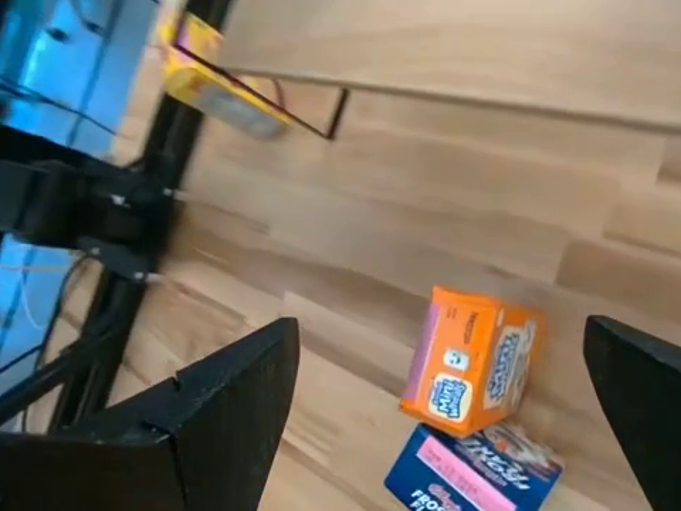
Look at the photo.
Seen from the wrist camera, the orange box at x=481, y=341 is offset from the fingertips by 3.0 centimetres to the right.
Relative to my fingers, the blue cereal box at x=487, y=470 is on my right.
The remaining forward travel before the fingers are even with the orange box at x=481, y=341 is 11.4 centimetres.
The estimated depth of the blue cereal box at x=487, y=470 from the camera is 24.3 centimetres.
Relative to where the jaws point in the wrist view, the orange box at x=481, y=341 is 7.0 centimetres down.
